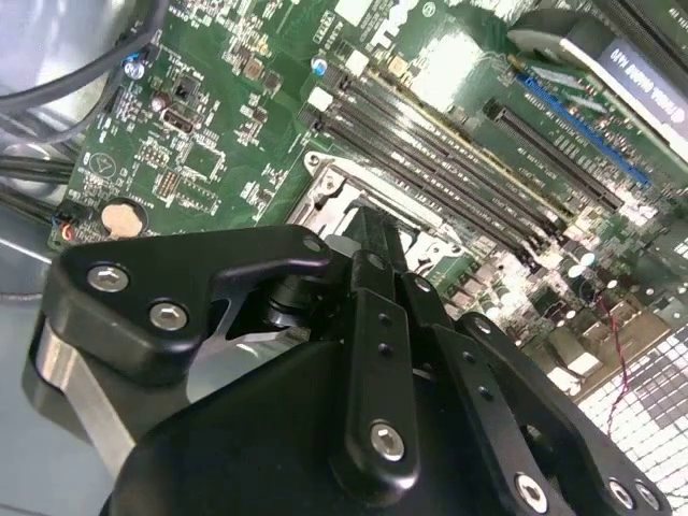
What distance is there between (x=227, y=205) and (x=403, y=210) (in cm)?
9.3

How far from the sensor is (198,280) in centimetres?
8.1

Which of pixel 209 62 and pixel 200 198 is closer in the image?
pixel 209 62

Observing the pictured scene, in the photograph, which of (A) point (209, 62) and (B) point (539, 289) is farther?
(B) point (539, 289)

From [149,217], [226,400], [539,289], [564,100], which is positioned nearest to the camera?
[226,400]

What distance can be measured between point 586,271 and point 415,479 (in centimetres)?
24.1

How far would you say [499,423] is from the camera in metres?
0.076

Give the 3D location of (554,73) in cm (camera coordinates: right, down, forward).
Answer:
(7.6, -6.6, 15.2)

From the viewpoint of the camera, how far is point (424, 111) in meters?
0.202

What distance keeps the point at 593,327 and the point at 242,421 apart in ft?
0.856

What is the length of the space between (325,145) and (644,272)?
0.674 feet

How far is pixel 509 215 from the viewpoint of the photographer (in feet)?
0.760

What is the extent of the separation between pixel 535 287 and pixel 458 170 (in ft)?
0.321

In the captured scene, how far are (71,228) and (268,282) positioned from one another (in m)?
0.159

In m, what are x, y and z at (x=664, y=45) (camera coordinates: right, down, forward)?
(0.143, -0.093, 0.187)

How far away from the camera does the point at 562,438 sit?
90 mm

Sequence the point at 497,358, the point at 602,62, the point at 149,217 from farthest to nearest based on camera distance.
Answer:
1. the point at 149,217
2. the point at 602,62
3. the point at 497,358

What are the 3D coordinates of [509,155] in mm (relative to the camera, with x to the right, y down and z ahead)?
(85, -52, 217)

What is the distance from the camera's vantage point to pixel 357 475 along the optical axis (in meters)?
0.058

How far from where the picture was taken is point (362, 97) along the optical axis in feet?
0.639

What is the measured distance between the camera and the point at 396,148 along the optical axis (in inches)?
8.24

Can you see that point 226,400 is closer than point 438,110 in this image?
Yes

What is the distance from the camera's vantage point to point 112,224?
0.220 metres
